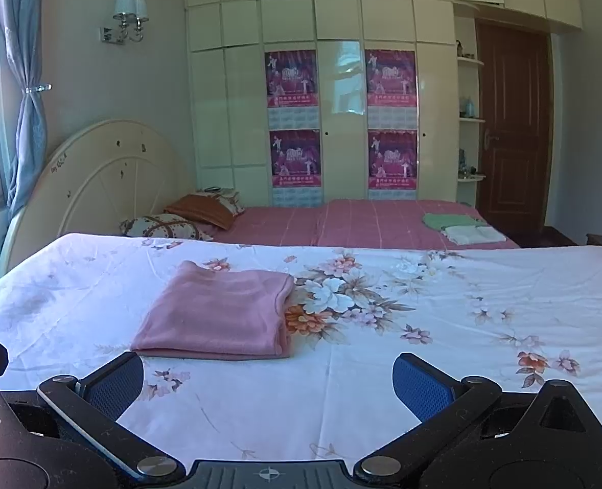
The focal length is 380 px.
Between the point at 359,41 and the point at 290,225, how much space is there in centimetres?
156.3

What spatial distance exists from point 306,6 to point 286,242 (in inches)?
74.42

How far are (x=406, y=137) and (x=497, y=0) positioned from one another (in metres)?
1.48

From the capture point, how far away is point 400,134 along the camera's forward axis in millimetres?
2800

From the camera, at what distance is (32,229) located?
113.8 centimetres

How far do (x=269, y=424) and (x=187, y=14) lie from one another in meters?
3.05

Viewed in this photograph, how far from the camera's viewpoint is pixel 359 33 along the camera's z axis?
8.399 ft

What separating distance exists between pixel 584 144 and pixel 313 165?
2.48m

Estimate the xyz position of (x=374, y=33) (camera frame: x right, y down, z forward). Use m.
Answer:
(0.577, -1.591, 2.552)

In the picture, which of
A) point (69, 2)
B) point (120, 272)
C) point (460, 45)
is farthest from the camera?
point (460, 45)

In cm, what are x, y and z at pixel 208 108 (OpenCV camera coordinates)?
(-69.9, -106.5, 279.8)

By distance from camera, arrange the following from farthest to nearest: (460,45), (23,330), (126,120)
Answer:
(460,45), (126,120), (23,330)

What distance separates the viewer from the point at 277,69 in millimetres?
2688

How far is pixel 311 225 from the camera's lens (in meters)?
2.12

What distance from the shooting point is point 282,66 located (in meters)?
2.68

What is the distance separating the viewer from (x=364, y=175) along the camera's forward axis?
9.565ft

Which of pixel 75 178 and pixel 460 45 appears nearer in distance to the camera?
pixel 75 178

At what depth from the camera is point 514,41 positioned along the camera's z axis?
2827 mm

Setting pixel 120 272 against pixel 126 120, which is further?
pixel 126 120

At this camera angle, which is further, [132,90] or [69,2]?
[132,90]

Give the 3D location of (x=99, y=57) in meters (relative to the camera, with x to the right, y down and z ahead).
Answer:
(-0.958, -0.937, 1.533)

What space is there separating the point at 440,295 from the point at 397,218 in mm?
1379

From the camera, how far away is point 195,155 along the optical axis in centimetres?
291.5
